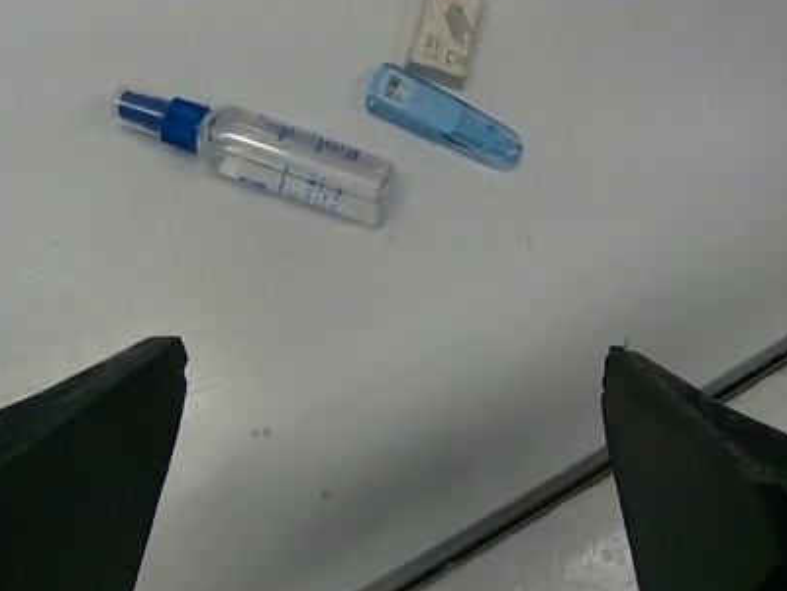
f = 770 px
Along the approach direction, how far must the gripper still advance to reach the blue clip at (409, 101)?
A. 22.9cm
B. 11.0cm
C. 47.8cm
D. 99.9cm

A.

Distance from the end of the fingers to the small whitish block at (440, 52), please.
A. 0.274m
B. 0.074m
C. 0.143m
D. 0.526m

A.

